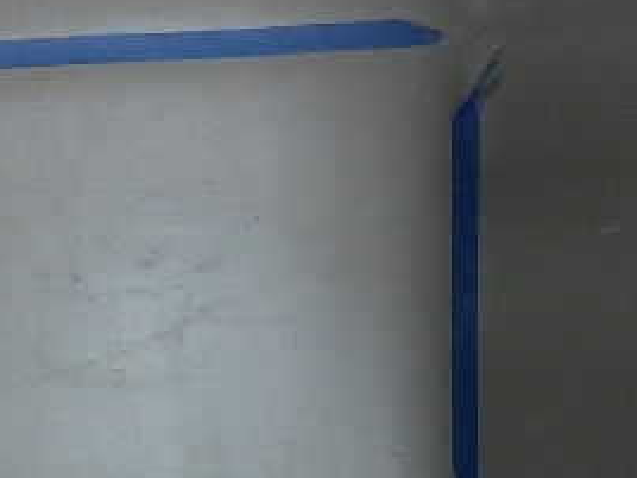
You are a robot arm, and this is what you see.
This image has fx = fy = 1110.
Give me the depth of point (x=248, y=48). About 41.4 centimetres.
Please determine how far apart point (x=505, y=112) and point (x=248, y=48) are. Straight line: 9.6 centimetres.
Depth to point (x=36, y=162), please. Close to 42.5 centimetres.
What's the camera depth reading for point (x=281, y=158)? That's 42.0 centimetres.
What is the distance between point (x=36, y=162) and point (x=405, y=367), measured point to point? ~16.2 centimetres
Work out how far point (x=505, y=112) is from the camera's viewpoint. Somewhere near 41.3 centimetres.
